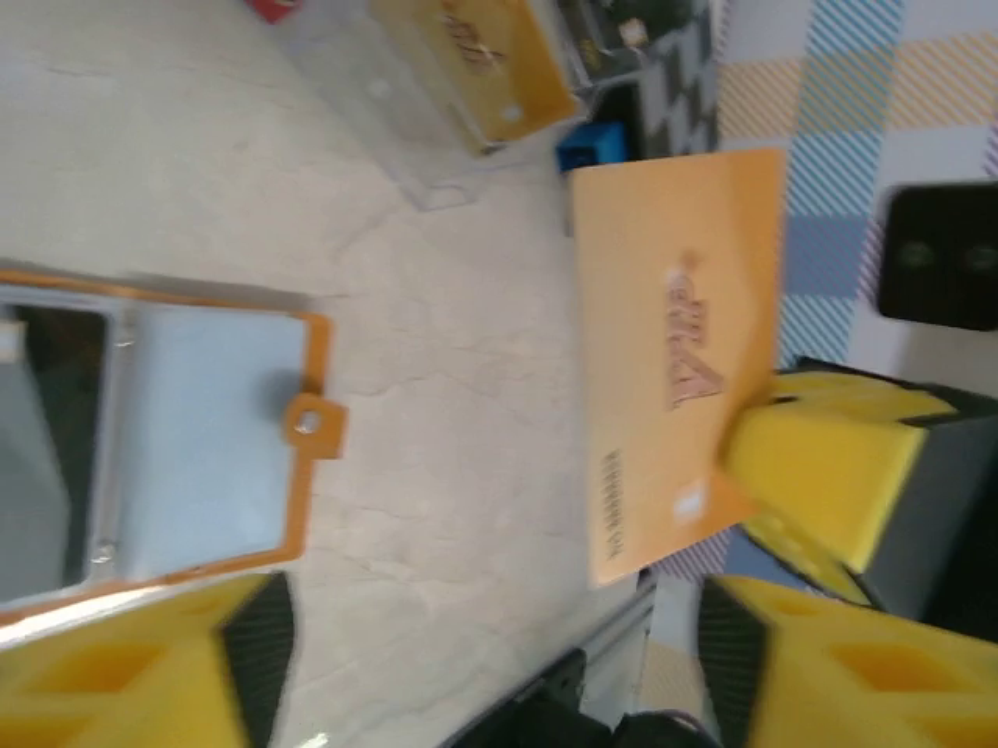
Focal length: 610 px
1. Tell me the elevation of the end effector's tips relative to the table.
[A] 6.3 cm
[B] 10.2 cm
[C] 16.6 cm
C
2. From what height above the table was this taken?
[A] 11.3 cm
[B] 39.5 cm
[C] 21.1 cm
C
